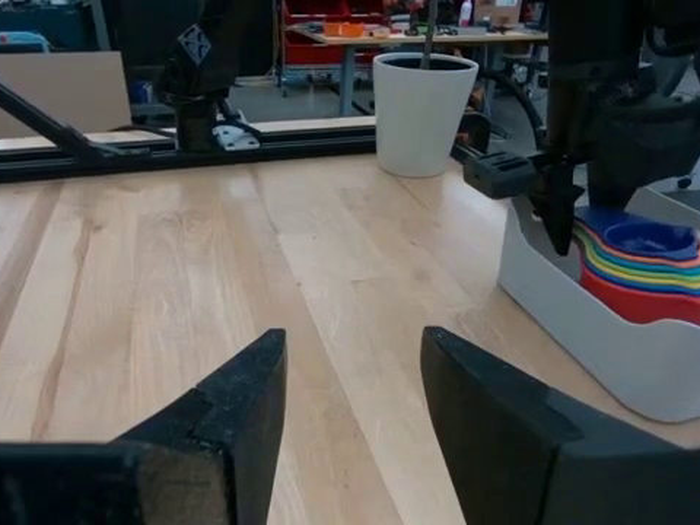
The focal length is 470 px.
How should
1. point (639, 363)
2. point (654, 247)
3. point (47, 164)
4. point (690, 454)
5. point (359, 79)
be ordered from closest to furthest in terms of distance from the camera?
1. point (690, 454)
2. point (639, 363)
3. point (654, 247)
4. point (47, 164)
5. point (359, 79)

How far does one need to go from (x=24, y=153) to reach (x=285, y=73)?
3331 mm

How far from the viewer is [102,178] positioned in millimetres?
583

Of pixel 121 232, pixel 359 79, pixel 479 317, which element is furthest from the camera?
pixel 359 79

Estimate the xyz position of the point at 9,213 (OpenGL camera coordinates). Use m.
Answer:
(-0.377, 0.054, -0.489)

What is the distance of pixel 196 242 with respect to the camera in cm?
46.5

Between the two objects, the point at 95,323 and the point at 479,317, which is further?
the point at 479,317

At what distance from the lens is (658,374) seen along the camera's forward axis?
30.2 cm

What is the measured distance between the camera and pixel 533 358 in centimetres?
36.4

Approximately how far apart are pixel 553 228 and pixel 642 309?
0.091 m

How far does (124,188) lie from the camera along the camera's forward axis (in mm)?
558

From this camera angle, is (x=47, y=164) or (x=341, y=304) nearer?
(x=341, y=304)

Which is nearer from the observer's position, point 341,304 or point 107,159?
point 341,304

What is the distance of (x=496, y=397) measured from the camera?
73mm

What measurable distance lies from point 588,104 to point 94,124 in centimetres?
199.7

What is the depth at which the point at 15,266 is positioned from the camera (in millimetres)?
409

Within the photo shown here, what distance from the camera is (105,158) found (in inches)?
23.09

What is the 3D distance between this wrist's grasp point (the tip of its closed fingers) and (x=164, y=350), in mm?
268

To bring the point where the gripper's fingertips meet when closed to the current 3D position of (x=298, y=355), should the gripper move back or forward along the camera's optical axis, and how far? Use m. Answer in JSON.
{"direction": "forward", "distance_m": 0.236}

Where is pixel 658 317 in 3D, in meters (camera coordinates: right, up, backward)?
(0.200, -0.036, -0.326)

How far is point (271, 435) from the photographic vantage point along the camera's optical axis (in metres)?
0.084

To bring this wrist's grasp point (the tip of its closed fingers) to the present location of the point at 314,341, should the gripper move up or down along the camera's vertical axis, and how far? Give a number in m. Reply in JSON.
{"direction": "down", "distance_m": 0.041}

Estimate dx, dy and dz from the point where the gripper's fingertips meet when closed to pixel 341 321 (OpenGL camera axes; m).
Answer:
(-0.008, -0.028, -0.272)

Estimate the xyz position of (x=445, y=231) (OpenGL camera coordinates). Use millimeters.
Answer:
(101, 34, -523)

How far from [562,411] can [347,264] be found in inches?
15.17

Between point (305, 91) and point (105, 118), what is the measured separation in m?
2.251

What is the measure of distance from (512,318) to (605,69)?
0.630ft
